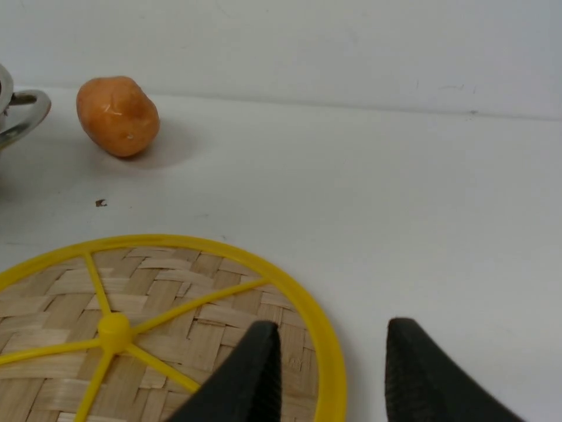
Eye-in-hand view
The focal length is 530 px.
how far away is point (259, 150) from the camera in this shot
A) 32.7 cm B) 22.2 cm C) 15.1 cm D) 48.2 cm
D
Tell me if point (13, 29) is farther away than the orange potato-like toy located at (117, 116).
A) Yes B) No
A
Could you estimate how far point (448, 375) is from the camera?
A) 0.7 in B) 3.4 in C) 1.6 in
B
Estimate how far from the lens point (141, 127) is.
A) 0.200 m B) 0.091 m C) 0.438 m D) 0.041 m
C
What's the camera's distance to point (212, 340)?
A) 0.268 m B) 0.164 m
A
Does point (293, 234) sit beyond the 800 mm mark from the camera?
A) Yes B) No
B
